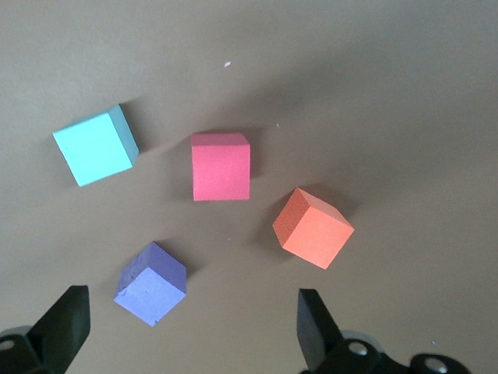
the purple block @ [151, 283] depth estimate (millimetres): 406
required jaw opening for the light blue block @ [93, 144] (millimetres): 75
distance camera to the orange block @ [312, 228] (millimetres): 398
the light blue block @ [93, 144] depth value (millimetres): 346
